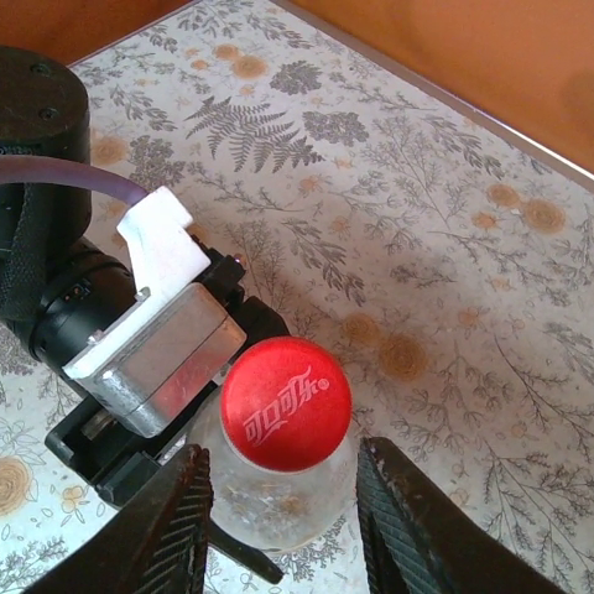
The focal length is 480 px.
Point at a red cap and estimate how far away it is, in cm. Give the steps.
Pixel: (286, 395)
Opposite edges: (286, 337), (286, 470)
Size in the image = 470 − 337 = 133 px
Actual size ≈ 2.9 cm
Distance = focal length × actual size ÷ size in the image = 480 × 2.9 ÷ 133 = 10.5 cm
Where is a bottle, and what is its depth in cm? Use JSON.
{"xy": [275, 426], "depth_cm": 10.3}
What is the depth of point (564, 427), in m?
0.346
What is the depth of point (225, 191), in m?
0.465
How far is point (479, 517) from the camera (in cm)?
31.8
